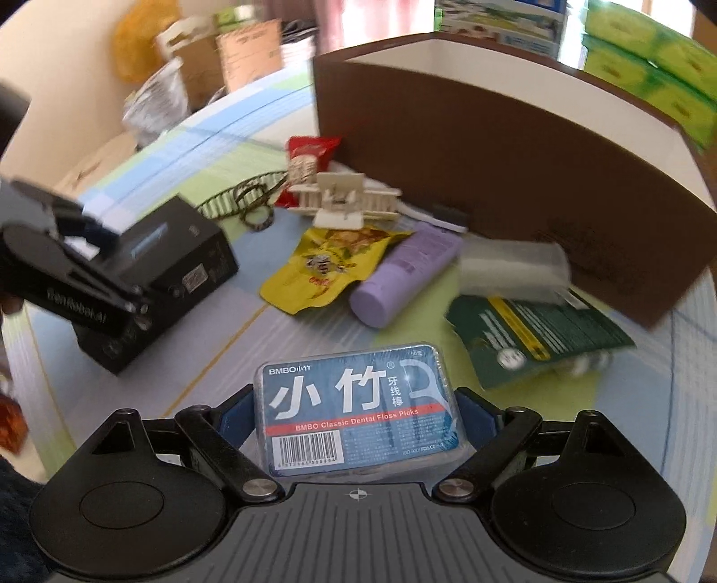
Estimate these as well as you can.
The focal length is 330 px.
<question>Quick one: how much further out is the surface at [257, 154] than the surface at [582, 406], in m? Reply in plain English.</question>
<answer>About 0.181 m.</answer>
<question>How far is the surface at [369, 233] from me, looking through this camera, in m? Reply in plain English.</question>
<answer>Approximately 0.237 m.</answer>
<question>The surface at [213, 514] is how far from the camera, in m? Reply in plain English.</question>
<answer>I'd say 0.046 m.</answer>
